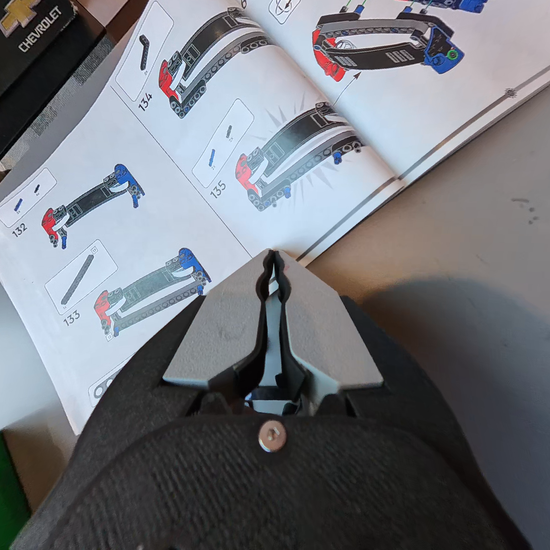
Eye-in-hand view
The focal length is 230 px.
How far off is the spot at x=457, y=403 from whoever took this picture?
approximately 5.3 inches
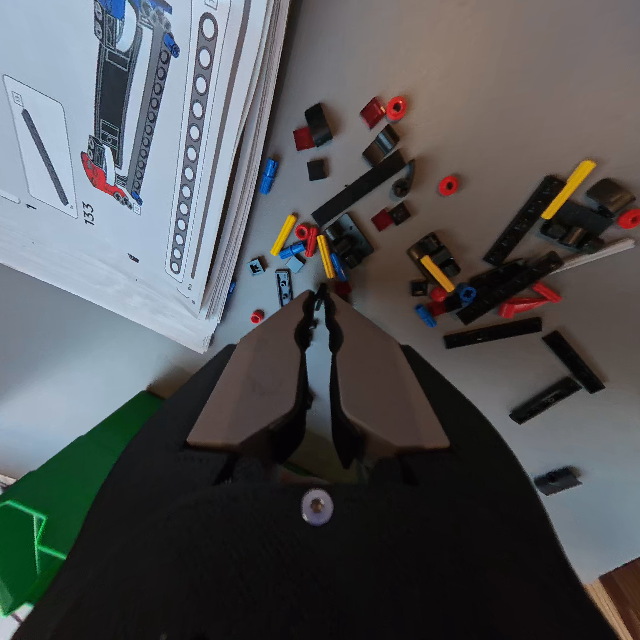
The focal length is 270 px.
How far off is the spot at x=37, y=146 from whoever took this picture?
approximately 5.3 inches
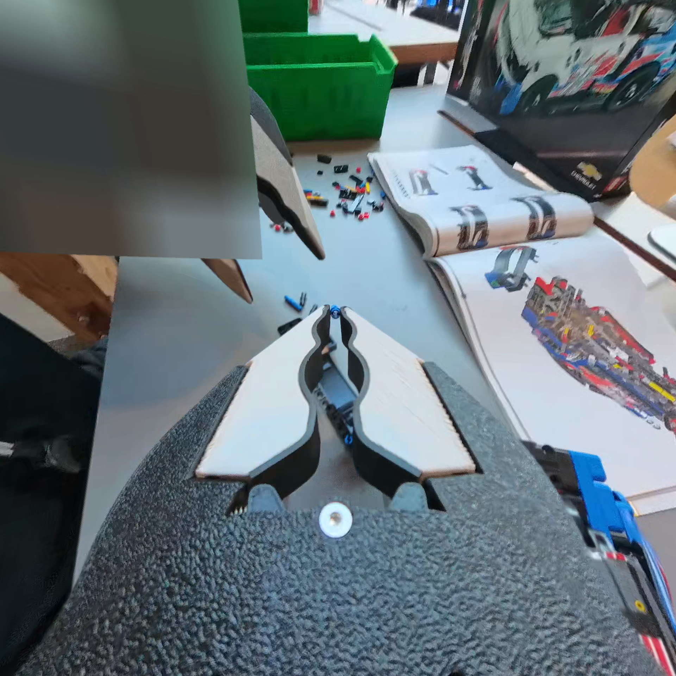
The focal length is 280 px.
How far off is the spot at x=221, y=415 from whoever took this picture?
approximately 3.0 inches
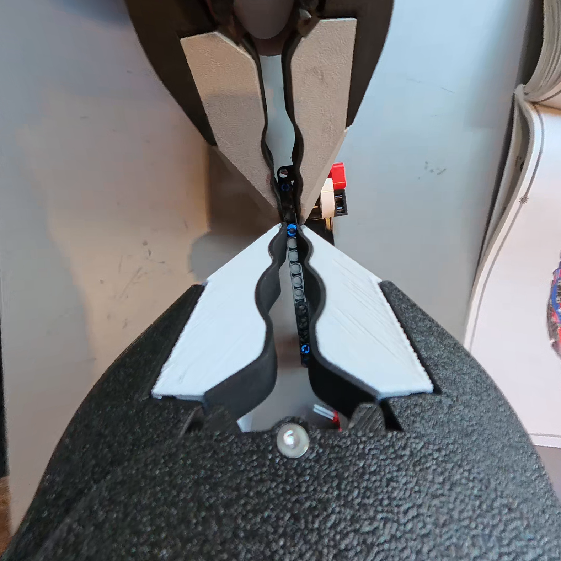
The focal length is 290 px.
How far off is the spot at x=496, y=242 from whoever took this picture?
approximately 7.8 inches
